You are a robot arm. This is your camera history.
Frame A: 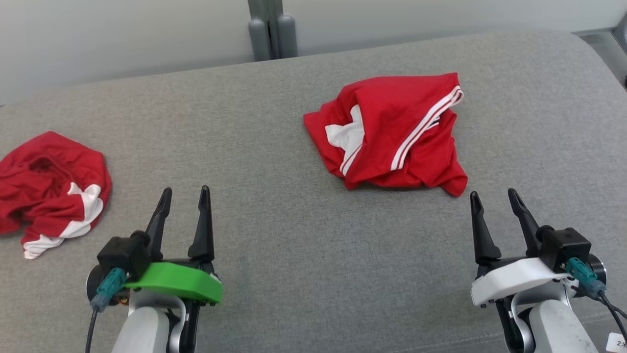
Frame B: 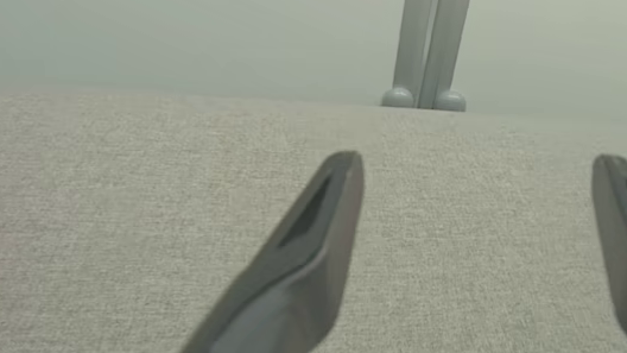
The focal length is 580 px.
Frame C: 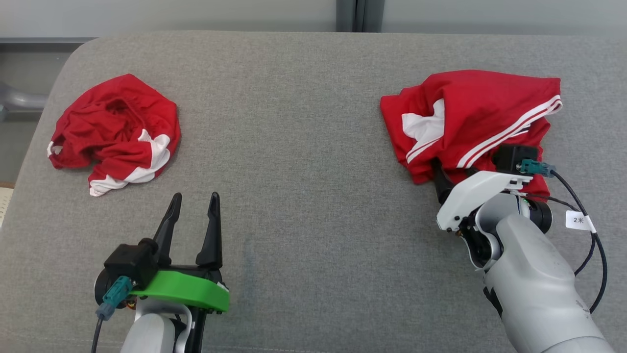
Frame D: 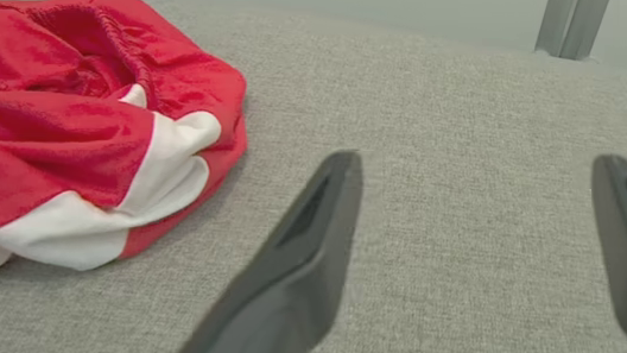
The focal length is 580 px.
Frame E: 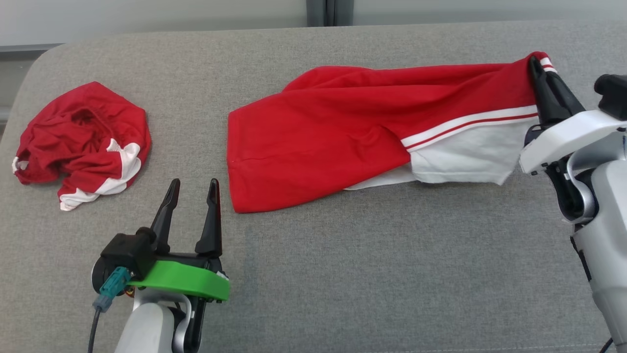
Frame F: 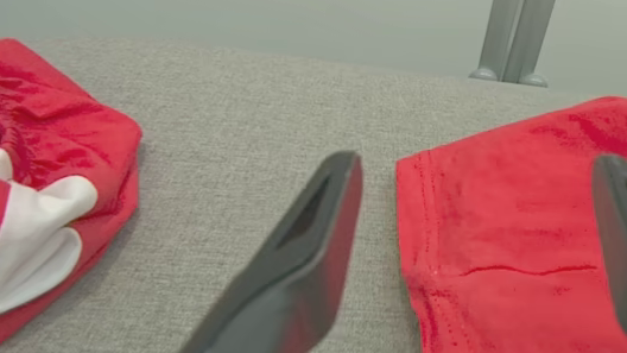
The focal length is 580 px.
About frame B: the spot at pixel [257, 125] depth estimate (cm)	38.6
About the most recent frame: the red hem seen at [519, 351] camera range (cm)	20.1
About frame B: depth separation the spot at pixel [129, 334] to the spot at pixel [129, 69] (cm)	47.7
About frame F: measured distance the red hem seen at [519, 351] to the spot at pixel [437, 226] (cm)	7.0
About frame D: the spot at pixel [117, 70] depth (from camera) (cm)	29.0
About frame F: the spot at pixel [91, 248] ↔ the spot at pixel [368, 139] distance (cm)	14.8
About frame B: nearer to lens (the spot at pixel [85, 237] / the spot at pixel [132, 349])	spot at pixel [132, 349]
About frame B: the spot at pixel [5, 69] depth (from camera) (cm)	72.2
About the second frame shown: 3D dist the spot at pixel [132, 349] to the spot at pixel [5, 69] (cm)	58.1
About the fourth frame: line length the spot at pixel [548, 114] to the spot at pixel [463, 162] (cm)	8.3
